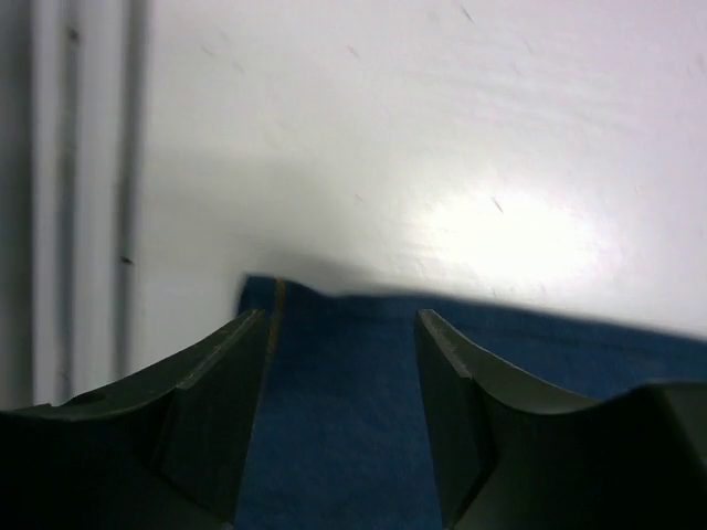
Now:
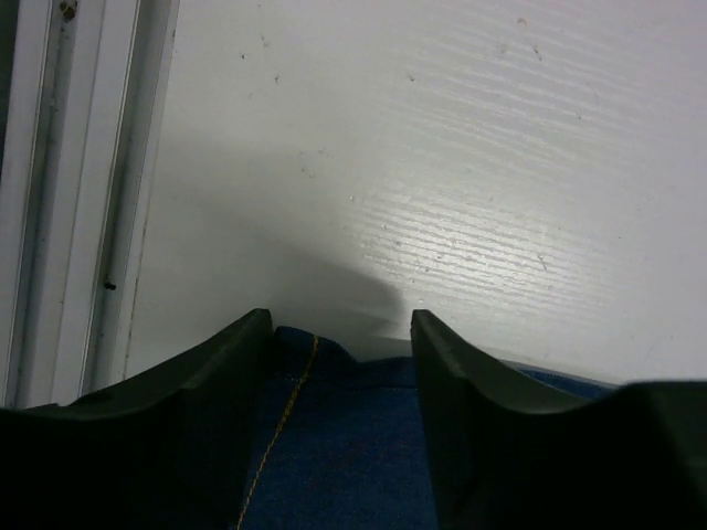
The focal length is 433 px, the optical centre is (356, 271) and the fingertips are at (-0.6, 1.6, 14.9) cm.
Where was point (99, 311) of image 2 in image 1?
[121, 281]
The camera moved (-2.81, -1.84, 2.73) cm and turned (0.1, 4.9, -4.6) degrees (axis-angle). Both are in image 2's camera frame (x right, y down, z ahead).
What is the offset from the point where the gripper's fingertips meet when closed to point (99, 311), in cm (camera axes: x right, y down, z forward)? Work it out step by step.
Same point in image 1: (121, 281)
Lens distortion: small
Corrected for the turn = (121, 281) rotated by (-0.1, -4.9, 4.6) degrees = (71, 261)
Shift in y = 261 − 311 = -50 px
Pixels from centre = 261 − 271 = -10 px
Depth = (focal length × move down − pixels from centre × move ahead) ÷ shift = (433 × (-1.84) − (-10) × 2.73) ÷ (-50) = (-796.72 − (-27.3)) ÷ (-50) = -769.42 ÷ (-50) = 15.4 cm
Right of the camera = (x − centre x) × depth ÷ focal length = (99 − 356) × 15.4 ÷ 433 = -9.1 cm
Down from the camera = (y − centre y) × depth ÷ focal length = (311 − 271) × 15.4 ÷ 433 = 1.4 cm
From the fingertips = (right, down, depth) − fingertips = (-9.1, 1.4, 15.4) − (-0.6, 1.6, 14.9) = (-8.5, -0.2, 0.5) cm
If I closed now, would that point be between the fingertips? no
